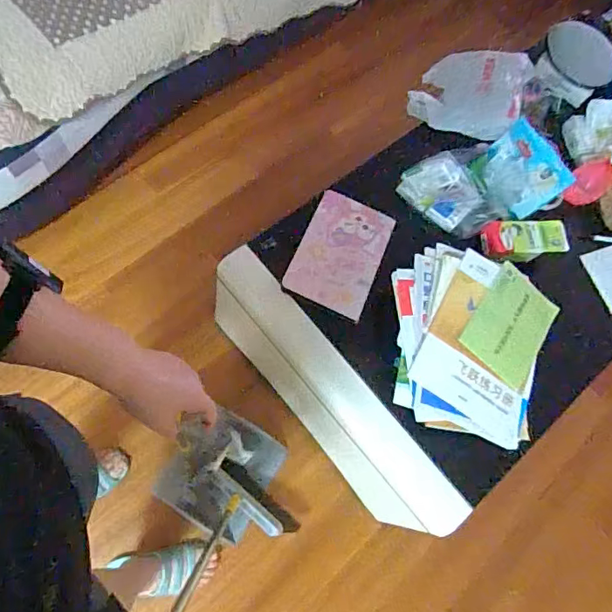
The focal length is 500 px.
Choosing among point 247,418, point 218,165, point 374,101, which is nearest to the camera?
point 247,418

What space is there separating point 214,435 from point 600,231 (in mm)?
1090

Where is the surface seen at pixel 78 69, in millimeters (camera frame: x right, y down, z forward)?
(-534, -553, 1130)

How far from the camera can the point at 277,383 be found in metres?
1.396

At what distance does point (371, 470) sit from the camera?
1.278 metres

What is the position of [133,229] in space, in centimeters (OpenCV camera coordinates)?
(-53.9, -23.8, 151.2)

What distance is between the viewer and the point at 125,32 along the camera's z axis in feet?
3.913

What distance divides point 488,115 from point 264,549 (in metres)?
1.206

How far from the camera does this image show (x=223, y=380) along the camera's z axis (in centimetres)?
144.0

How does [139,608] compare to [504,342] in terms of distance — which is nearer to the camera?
[504,342]

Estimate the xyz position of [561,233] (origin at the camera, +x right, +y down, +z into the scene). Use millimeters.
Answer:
(574, -163, 1173)

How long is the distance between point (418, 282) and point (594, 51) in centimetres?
83.1

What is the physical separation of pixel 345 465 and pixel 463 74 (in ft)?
3.409

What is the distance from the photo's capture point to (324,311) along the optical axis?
106.0cm

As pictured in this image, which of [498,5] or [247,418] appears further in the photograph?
[498,5]

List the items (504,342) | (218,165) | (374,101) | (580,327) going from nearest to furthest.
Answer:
(504,342) → (580,327) → (218,165) → (374,101)

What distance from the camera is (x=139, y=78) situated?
1232 mm

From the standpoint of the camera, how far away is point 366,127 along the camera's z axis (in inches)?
70.53

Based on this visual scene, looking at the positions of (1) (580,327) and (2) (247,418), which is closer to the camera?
(1) (580,327)

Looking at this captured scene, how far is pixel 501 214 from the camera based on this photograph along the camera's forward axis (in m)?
1.173

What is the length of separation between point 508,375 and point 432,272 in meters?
0.238

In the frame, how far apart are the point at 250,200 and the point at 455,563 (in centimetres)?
123.2

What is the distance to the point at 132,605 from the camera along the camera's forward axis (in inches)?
44.06
